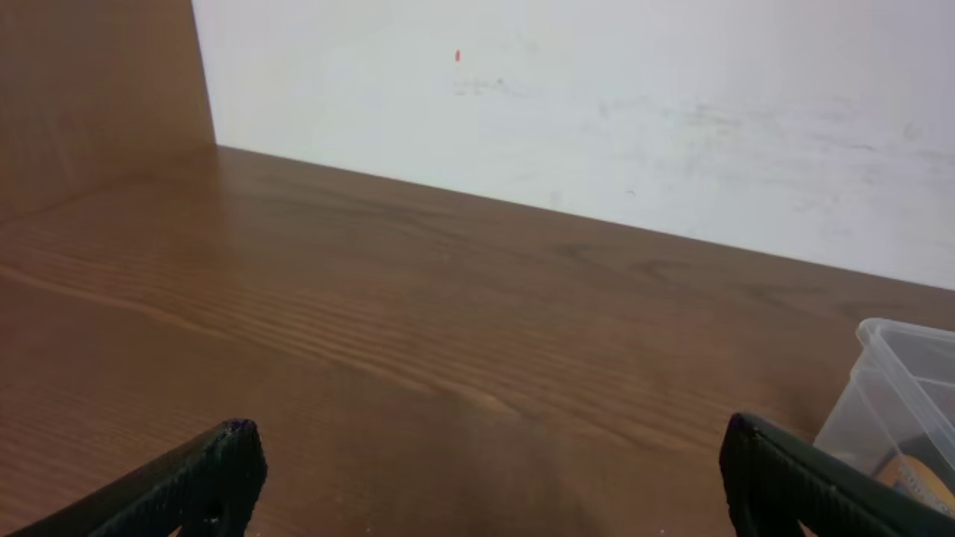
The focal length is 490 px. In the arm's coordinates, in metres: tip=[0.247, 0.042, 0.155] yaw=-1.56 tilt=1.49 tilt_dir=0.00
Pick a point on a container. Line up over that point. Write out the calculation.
Container: pixel (887, 433)
Going straight down, the gripper lands: below the image
Gap right in the image ≈ 0.213 m
Gap up in the image ≈ 0.098 m
Image right, in the arm's axes = (cos(yaw), sin(yaw)) = (cos(-1.56), sin(-1.56)) = (0.011, -1.000)
Image up, in the arm's axes = (-sin(yaw), cos(yaw)) = (1.000, 0.011)
Move = gap right * image right + gap up * image up = 0.213 * (0.011, -1.000) + 0.098 * (1.000, 0.011) = (0.100, -0.212) m
Goal = tip + move = (0.247, 0.042) + (0.100, -0.212) = (0.347, -0.170) m
Length of the move = sqrt(0.100^2 + (-0.212)^2) = 0.234 m
Lined up before the move (within 0.02 m)? 0.234 >= 0.02, so no
